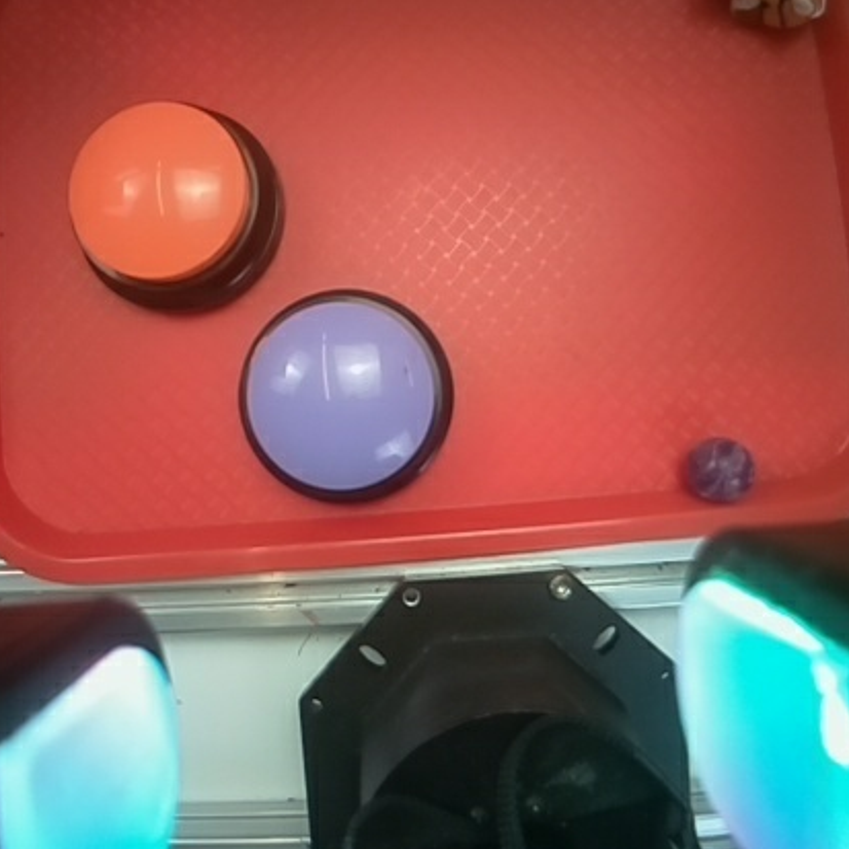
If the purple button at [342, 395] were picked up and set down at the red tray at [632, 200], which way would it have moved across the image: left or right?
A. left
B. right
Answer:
B
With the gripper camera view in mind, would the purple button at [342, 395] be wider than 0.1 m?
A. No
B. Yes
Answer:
A
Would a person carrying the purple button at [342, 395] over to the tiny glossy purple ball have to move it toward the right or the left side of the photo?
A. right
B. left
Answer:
A
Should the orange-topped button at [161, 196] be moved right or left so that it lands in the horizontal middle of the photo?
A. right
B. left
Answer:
A
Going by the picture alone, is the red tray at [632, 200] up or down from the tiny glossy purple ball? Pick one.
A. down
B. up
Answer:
B
